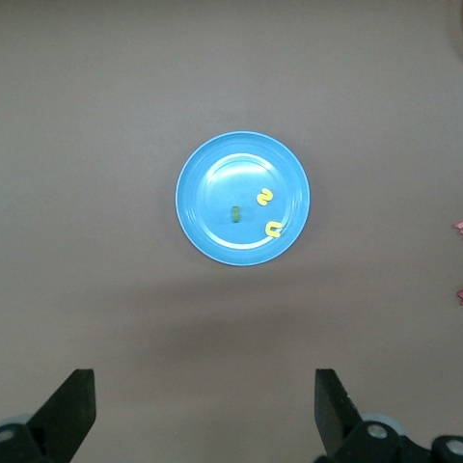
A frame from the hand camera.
<question>Robot, how far are your fingertips from the blue plate at 242,193? Answer in cm. Leave out the unit.</question>
<answer>42.7</answer>
